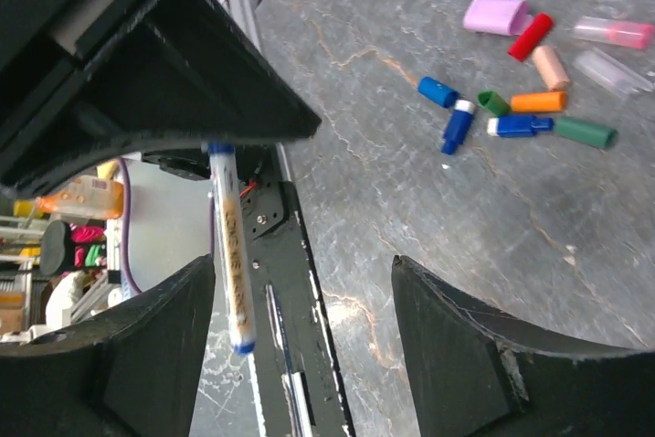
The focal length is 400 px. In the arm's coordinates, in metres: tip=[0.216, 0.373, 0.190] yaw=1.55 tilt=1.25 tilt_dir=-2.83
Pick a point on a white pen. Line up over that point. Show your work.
White pen: at (230, 233)
Spot straight below the gripper: (487, 283)
Gap right in the image: about -0.036 m
Gap up in the image: about 0.014 m
Image right, in the arm's axes = (cos(yaw), sin(yaw)) = (cos(1.55), sin(1.55)) = (0.021, 1.000)
Image up, in the arm's axes = (-sin(yaw), cos(yaw)) = (-1.000, 0.021)
Move = gap right * image right + gap up * image up = -0.036 * (0.021, 1.000) + 0.014 * (-1.000, 0.021) = (-0.015, -0.036) m
Target = tip + move = (0.216, 0.373) + (-0.015, -0.036) = (0.201, 0.337) m
Distance to move = sqrt((-0.015)^2 + (-0.036)^2) = 0.039 m
Lined up before the move (within 0.02 m)? 0.039 >= 0.02, so no
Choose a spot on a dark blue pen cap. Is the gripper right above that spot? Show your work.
Dark blue pen cap: at (431, 89)
Spot straight below the gripper: (487, 283)
Gap right in the image: about -0.023 m
Gap up in the image: about 0.155 m
Image right, in the arm's axes = (cos(yaw), sin(yaw)) = (cos(1.55), sin(1.55)) = (0.021, 1.000)
Image up, in the arm's axes = (-sin(yaw), cos(yaw)) = (-1.000, 0.021)
Move = gap right * image right + gap up * image up = -0.023 * (0.021, 1.000) + 0.155 * (-1.000, 0.021) = (-0.155, -0.020) m
Target = tip + move = (0.216, 0.373) + (-0.155, -0.020) = (0.061, 0.353) m
Distance to move = sqrt((-0.155)^2 + (-0.020)^2) = 0.156 m
Lined up (within 0.02 m)? 0.156 >= 0.02, so no
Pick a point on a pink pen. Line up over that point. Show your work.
Pink pen: at (625, 34)
Spot straight below the gripper: (487, 283)
Gap right in the image: about 0.098 m
Gap up in the image: about 0.140 m
Image right, in the arm's axes = (cos(yaw), sin(yaw)) = (cos(1.55), sin(1.55)) = (0.021, 1.000)
Image up, in the arm's axes = (-sin(yaw), cos(yaw)) = (-1.000, 0.021)
Move = gap right * image right + gap up * image up = 0.098 * (0.021, 1.000) + 0.140 * (-1.000, 0.021) = (-0.138, 0.101) m
Target = tip + move = (0.216, 0.373) + (-0.138, 0.101) = (0.078, 0.474) m
Distance to move = sqrt((-0.138)^2 + 0.101^2) = 0.171 m
Lined up before the move (within 0.02 m)? 0.171 >= 0.02, so no
